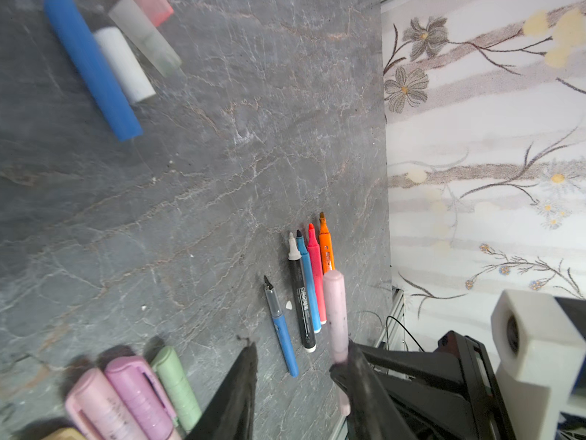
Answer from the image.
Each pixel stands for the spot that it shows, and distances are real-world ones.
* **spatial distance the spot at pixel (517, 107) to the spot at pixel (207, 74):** 62.5 centimeters
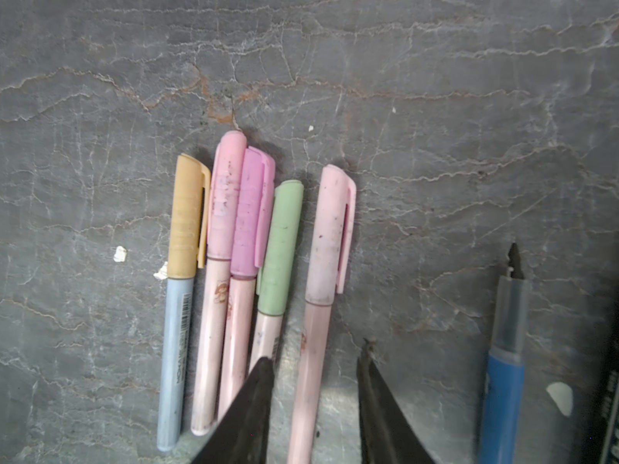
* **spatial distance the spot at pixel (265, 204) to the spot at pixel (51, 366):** 16.0 centimeters
